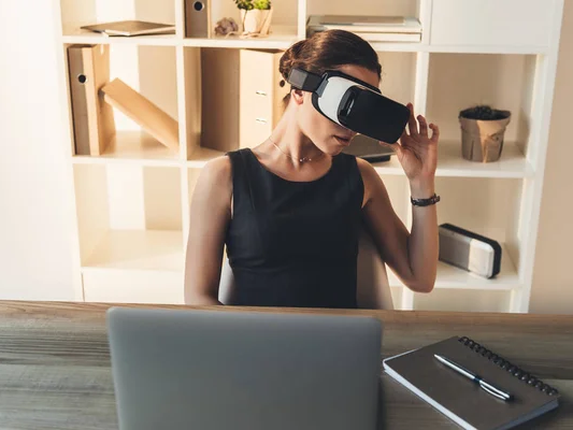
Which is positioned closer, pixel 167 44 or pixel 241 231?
pixel 241 231

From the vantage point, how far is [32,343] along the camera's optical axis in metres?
1.36

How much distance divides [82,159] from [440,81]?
3.91ft

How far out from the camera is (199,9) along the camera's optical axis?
2367mm

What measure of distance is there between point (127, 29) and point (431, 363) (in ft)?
5.12

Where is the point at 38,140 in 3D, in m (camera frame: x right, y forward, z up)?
(-0.88, 2.88, 0.26)

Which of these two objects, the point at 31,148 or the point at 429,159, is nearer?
the point at 429,159

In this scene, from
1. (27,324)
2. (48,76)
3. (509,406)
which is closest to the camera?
(509,406)

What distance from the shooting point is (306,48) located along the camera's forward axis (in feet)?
5.34

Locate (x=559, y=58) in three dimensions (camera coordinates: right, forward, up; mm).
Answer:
(913, 2701, 523)

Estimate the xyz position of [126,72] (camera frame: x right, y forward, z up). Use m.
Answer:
(-0.54, 2.76, 0.48)

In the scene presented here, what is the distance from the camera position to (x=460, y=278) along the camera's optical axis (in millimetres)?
2552

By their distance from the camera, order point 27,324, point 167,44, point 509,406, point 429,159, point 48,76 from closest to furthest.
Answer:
point 509,406 → point 27,324 → point 429,159 → point 167,44 → point 48,76

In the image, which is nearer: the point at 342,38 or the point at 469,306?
the point at 342,38

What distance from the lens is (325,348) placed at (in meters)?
0.94

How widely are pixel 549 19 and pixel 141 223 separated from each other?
154 centimetres

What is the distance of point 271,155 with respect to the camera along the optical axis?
174 centimetres

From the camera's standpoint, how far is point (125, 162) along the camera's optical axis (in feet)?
8.25

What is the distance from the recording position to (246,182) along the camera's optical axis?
1703 millimetres

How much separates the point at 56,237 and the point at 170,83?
749 mm

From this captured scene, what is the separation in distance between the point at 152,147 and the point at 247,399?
177 centimetres

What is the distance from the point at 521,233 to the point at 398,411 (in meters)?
1.50

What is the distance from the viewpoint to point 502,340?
1.37 m
